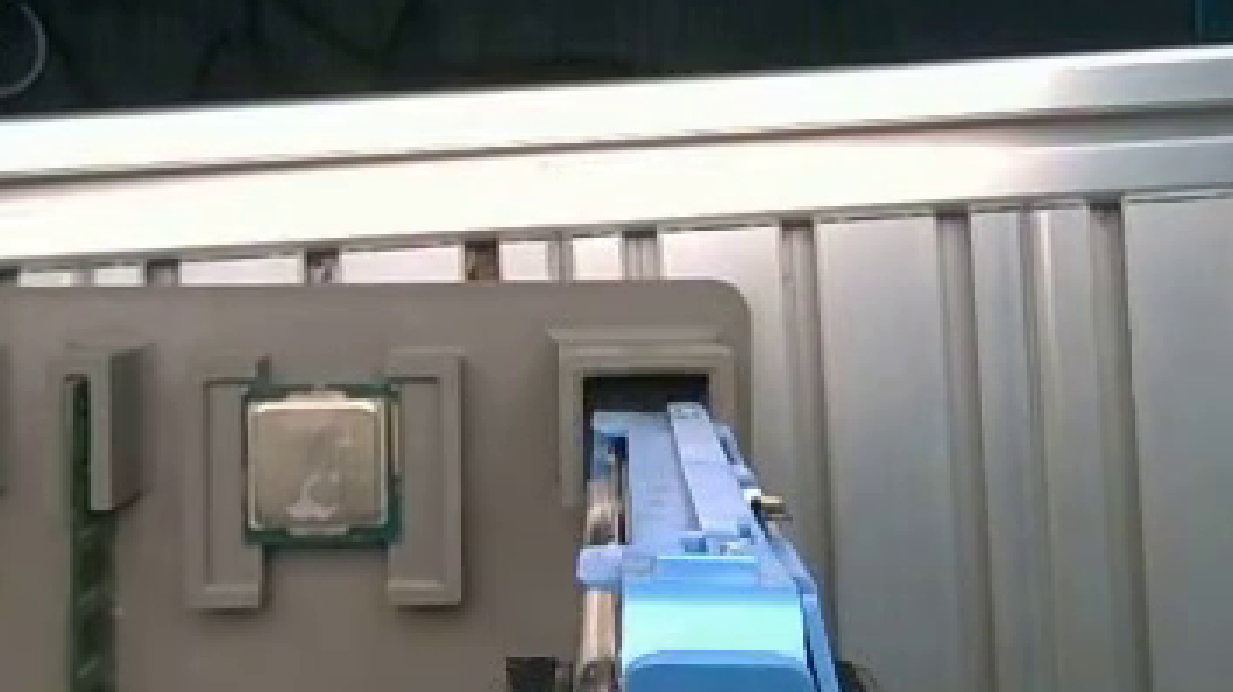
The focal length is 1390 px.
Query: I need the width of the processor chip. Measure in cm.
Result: 3.4 centimetres
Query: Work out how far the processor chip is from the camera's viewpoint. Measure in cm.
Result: 32.3 centimetres
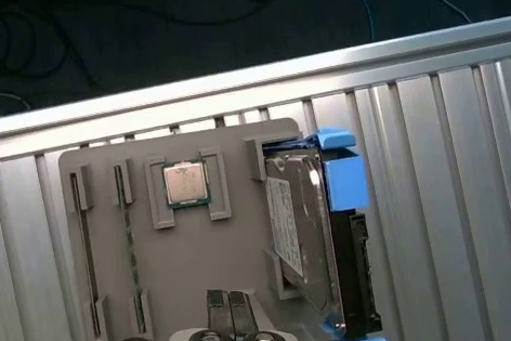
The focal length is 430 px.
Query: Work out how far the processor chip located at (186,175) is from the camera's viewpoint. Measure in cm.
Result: 35.2 centimetres
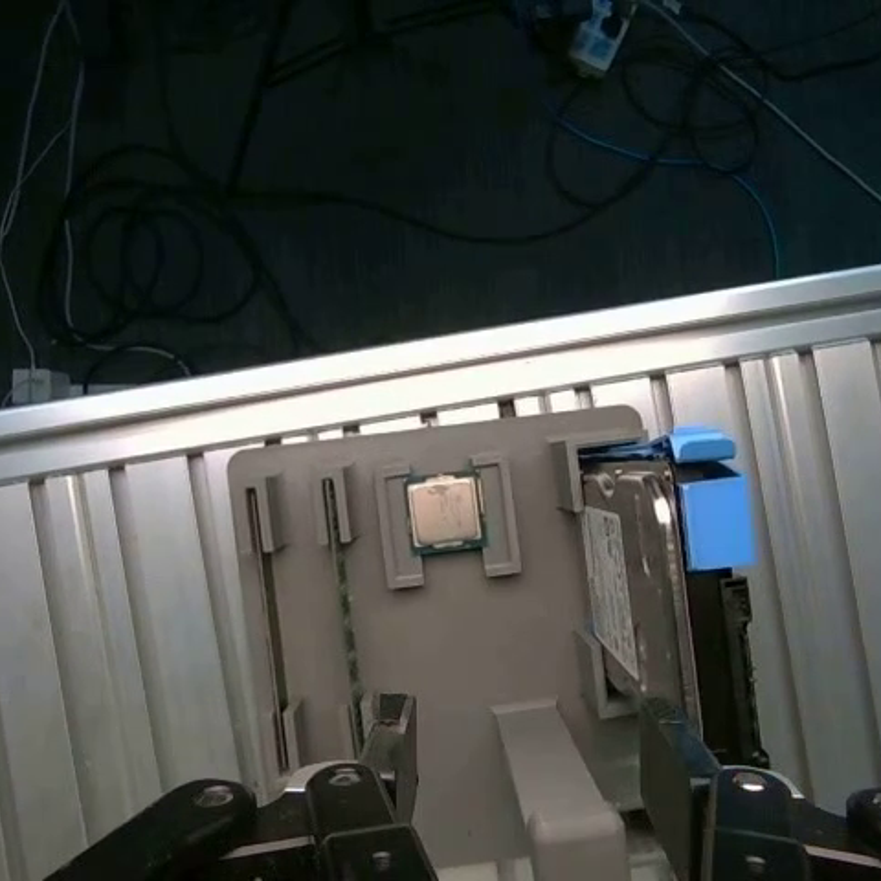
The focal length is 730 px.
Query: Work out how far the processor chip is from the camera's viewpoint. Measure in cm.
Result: 34.8 centimetres
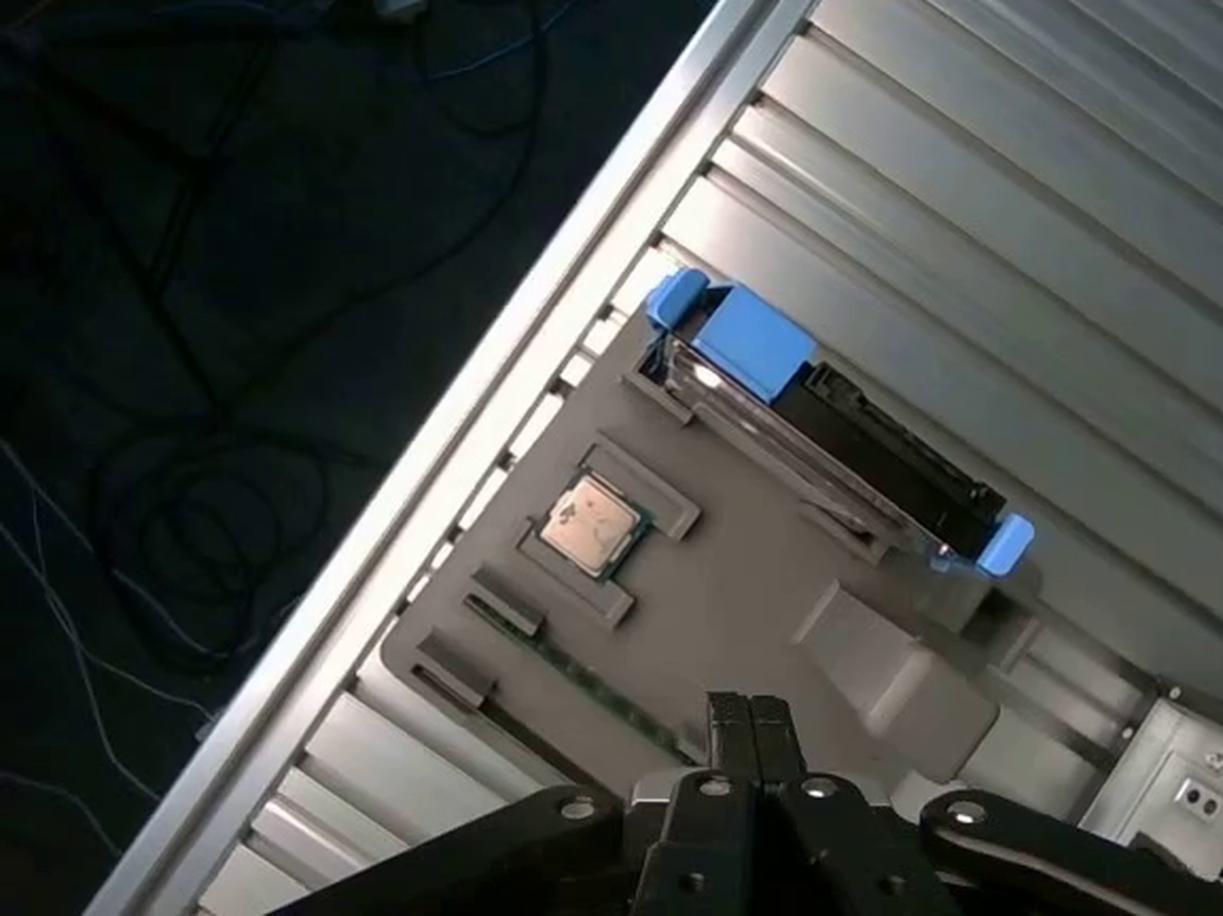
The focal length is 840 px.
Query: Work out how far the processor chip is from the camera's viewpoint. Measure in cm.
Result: 35.1 centimetres
